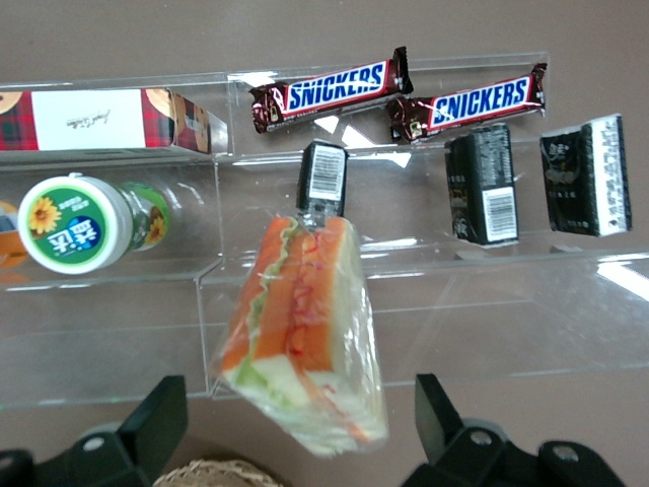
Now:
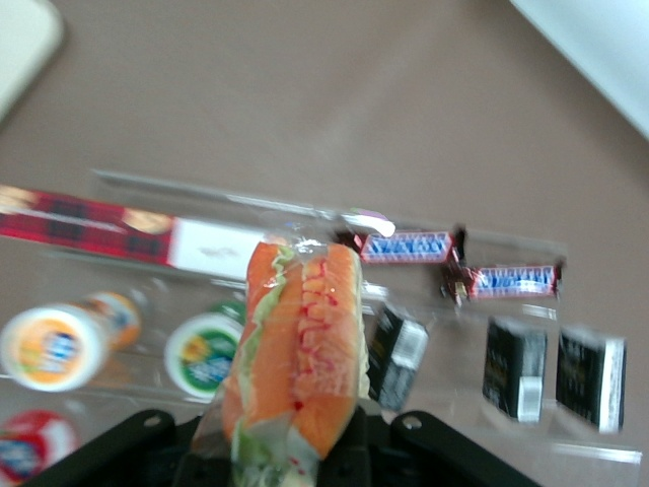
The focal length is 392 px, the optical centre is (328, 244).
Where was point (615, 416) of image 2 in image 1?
[618, 208]
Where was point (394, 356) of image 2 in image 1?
[312, 190]
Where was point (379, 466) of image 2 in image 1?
on the gripper
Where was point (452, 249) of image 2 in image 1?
[396, 81]
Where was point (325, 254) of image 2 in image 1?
moved
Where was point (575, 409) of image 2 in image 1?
[570, 222]
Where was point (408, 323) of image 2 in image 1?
[319, 145]
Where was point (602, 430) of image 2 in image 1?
[604, 231]
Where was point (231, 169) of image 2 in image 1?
[126, 57]
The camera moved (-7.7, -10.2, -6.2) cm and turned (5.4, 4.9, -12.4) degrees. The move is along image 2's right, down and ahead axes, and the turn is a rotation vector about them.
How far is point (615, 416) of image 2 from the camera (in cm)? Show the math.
Match in image 1: (618, 208)
Lens distortion: small
With the camera's turn undone = (618, 208) rotated by (-5.4, -4.9, 12.4) degrees = (567, 302)
Parallax in y = 302 - 416 = -114 px
Pixels from centre = 302 - 244 = 58 px
Depth = (focal length * move down - pixels from centre * move ahead) / parallax = (392 * (-10.2) - 58 * (-6.2)) / (-114) = (-3998.4 - (-359.6)) / (-114) = -3638.8 / (-114) = 31.9 cm
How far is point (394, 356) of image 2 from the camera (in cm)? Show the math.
Match in image 1: (312, 190)
Lens distortion: small
With the camera's turn undone = (312, 190) rotated by (-5.4, -4.9, 12.4) degrees = (287, 221)
Parallax in y = 221 - 356 = -135 px
Pixels from centre = 221 - 244 = -23 px
Depth = (focal length * move down - pixels from centre * move ahead) / parallax = (392 * (-10.2) - (-23) * (-6.2)) / (-135) = (-3998.4 - 142.6) / (-135) = -4141 / (-135) = 30.7 cm
